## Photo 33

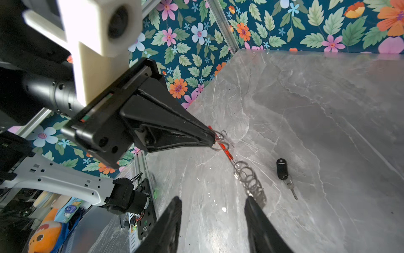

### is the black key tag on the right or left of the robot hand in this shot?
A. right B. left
A

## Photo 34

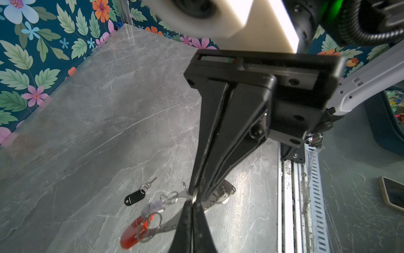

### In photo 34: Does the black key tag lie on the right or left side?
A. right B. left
B

